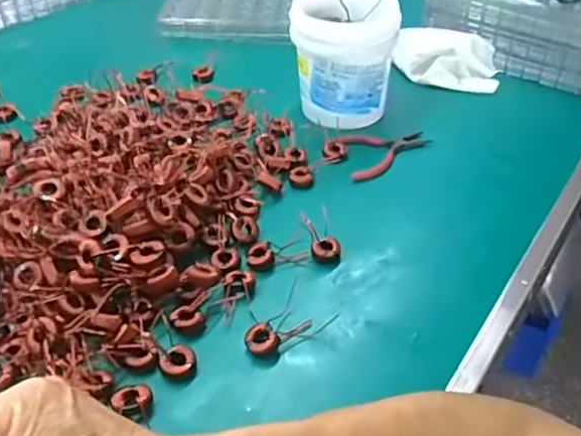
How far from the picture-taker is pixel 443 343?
48.6 cm

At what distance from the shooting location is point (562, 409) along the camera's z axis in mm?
1225

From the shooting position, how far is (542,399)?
1238 mm

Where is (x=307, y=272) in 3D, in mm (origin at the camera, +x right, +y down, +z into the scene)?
(17, 50, 549)

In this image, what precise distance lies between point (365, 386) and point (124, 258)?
217 millimetres

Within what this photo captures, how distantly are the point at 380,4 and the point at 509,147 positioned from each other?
229 millimetres

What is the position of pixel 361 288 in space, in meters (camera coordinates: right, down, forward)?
(0.065, 0.063, 0.531)

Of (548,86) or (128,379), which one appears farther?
(548,86)

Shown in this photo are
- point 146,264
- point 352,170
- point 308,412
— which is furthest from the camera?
point 352,170

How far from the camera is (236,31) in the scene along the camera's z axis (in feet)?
2.889

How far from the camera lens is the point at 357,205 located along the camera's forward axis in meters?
0.603

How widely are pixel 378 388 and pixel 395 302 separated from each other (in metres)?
0.082

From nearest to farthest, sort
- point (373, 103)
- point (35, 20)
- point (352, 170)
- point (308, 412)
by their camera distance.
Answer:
point (308, 412)
point (352, 170)
point (373, 103)
point (35, 20)

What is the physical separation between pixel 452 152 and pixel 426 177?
0.056 m

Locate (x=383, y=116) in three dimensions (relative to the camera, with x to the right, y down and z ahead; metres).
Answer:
(0.121, -0.131, 0.754)

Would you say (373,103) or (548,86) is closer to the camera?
(373,103)

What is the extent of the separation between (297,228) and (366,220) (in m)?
0.069

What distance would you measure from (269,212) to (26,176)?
226 mm

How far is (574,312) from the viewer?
1.373 meters

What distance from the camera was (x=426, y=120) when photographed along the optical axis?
72.9 cm

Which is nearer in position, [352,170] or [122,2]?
[352,170]

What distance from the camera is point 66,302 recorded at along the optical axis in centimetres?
48.6

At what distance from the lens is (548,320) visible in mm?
1098
